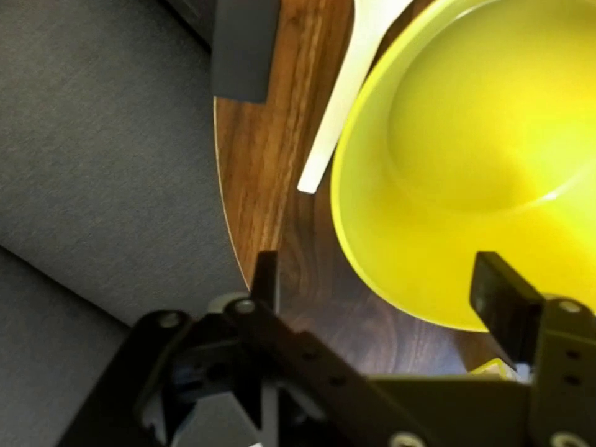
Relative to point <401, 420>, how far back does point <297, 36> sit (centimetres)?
13.4 centimeters
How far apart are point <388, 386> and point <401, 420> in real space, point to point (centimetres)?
1.9 centimeters
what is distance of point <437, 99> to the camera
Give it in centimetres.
22.2 centimeters
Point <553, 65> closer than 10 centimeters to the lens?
No
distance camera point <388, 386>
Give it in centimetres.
9.2 centimeters
